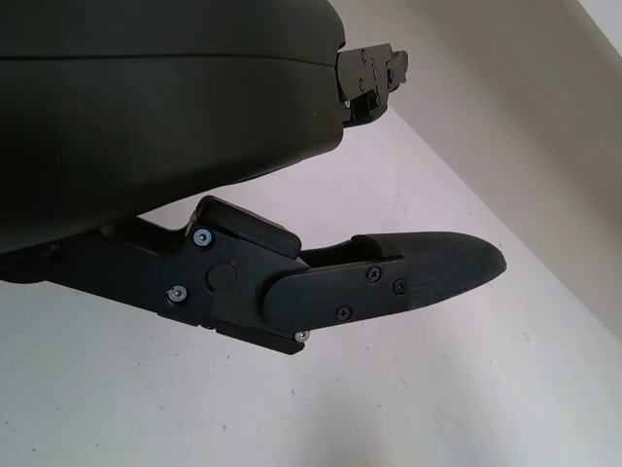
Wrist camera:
**Question:** Camera-to-point [393, 358] range?
A. 0.247 m
B. 0.444 m
C. 0.138 m
**Answer:** A

**Question:** Camera-to-point [449, 317] range?
A. 1.336 m
B. 0.301 m
C. 0.634 m
**Answer:** B

**Question:** Camera-to-point [126, 354] range?
A. 0.034 m
B. 0.160 m
C. 0.074 m
**Answer:** B

**Question:** Camera-to-point [353, 217] range?
A. 0.168 m
B. 0.300 m
C. 0.094 m
**Answer:** B

**Question:** Camera-to-point [275, 379] range?
A. 0.103 m
B. 0.193 m
**Answer:** B

